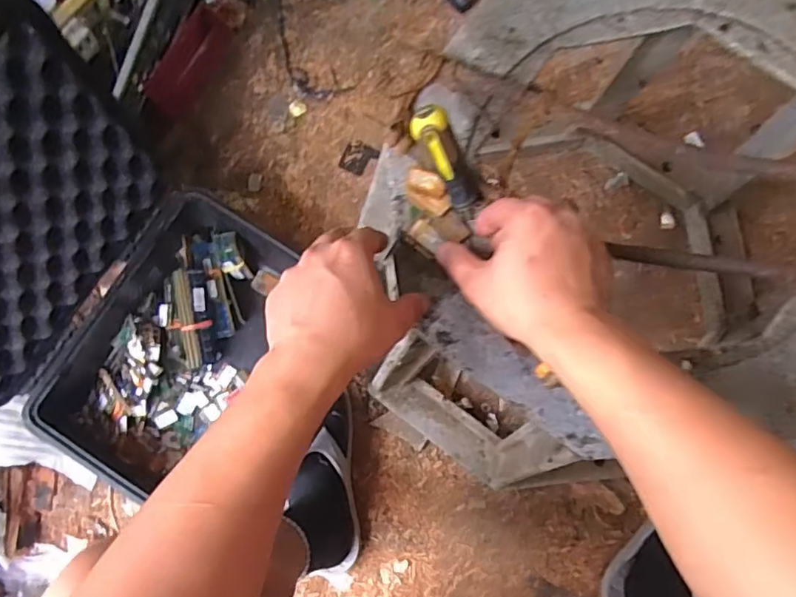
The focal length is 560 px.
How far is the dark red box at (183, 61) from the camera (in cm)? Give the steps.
Edges: (223, 18), (154, 107)
Real size ~ 17.0 cm
Size in the image = sqrt((223 - 154)**2 + (107 - 18)**2) = 113 px
Distance = focal length * real size / size in the image = 560 * 17.0 / 113 = 84.2 cm
